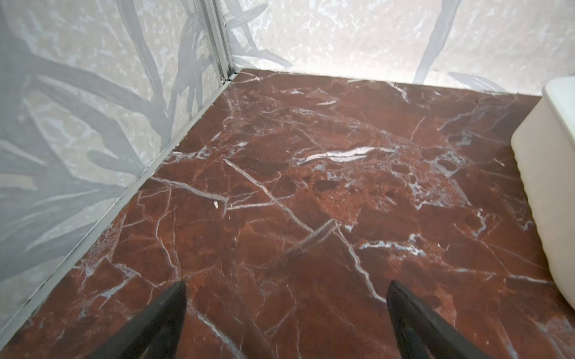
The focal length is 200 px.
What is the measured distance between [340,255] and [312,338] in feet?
0.20

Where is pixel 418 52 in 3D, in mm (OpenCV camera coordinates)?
(227, -203, 346)

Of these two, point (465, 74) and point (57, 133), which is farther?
point (465, 74)

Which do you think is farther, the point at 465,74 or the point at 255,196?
the point at 465,74

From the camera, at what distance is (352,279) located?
0.17 m

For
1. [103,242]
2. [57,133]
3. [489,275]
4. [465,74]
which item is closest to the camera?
[489,275]

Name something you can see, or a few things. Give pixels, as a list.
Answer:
- white tub (553, 186)

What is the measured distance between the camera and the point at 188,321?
153 millimetres

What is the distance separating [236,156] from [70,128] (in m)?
0.18

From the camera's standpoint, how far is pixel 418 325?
0.07m

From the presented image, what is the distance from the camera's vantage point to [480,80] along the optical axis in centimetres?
34.8

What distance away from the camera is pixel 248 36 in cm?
40.3

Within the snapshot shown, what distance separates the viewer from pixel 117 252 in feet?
0.62

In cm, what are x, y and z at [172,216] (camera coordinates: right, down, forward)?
(-11.8, 3.7, 21.0)

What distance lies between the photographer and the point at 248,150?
0.26 m

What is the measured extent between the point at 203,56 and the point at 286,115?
232 millimetres

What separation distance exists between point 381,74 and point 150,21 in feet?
1.28

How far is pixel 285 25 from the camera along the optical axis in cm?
37.4
